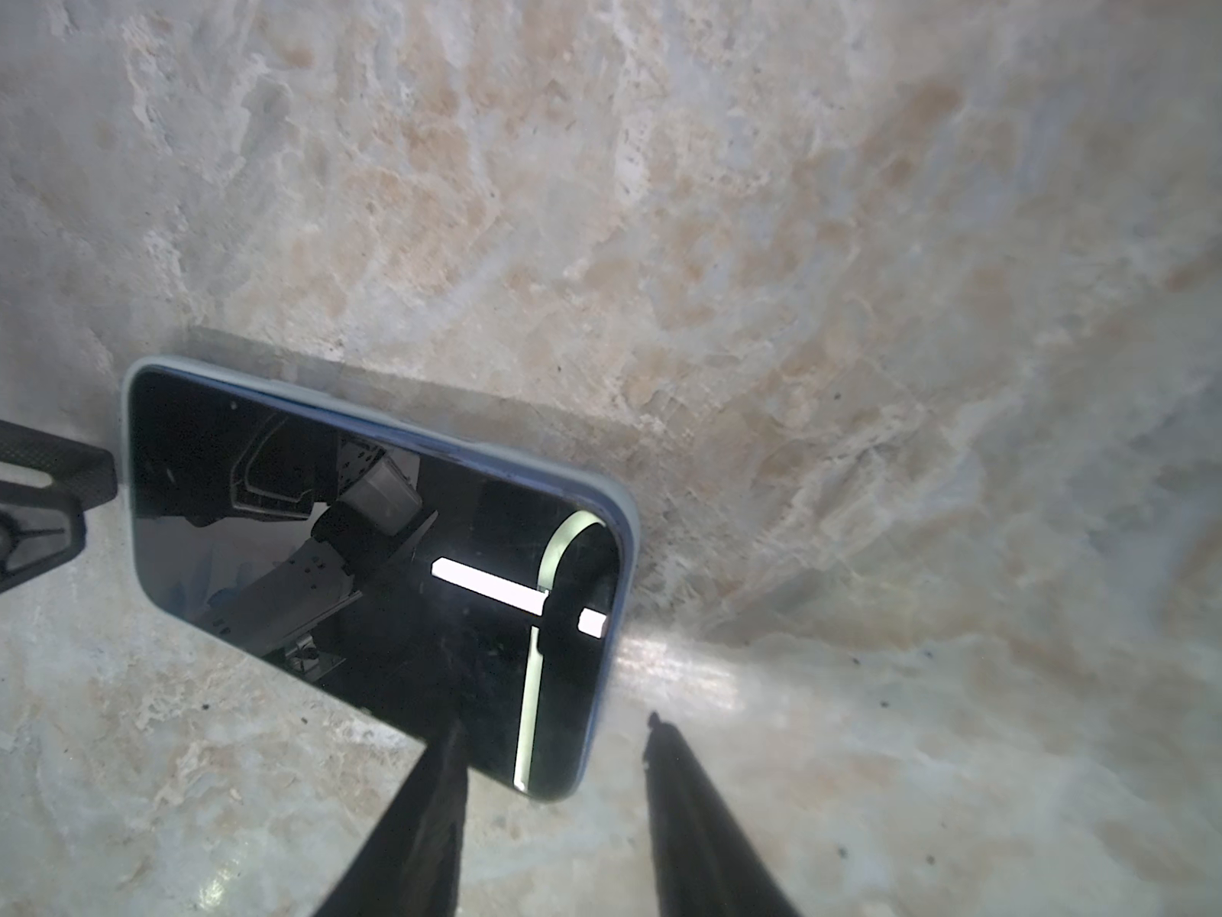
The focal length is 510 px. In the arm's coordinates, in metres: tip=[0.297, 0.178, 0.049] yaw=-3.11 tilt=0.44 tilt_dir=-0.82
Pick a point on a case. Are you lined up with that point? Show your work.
Case: pixel (626, 524)
Where the gripper would land: (585, 675)
Offset right in the picture ≈ 0.008 m
Offset up in the picture ≈ 0.034 m
Picture right, in the arm's axes = (cos(yaw), sin(yaw)) = (cos(-3.11), sin(-3.11)) = (-1.000, -0.032)
Picture up, in the arm's axes = (-sin(yaw), cos(yaw)) = (0.032, -1.000)
Move = offset right * picture right + offset up * picture up = 0.008 * (-1.000, -0.032) + 0.034 * (0.032, -1.000) = (-0.007, -0.034) m
New position = tip + move = (0.297, 0.178) + (-0.007, -0.034) = (0.290, 0.144) m
Distance to move = sqrt((-0.007)^2 + (-0.034)^2) = 0.035 m
Lined up (within 0.02 m)? 0.035 >= 0.02, so no
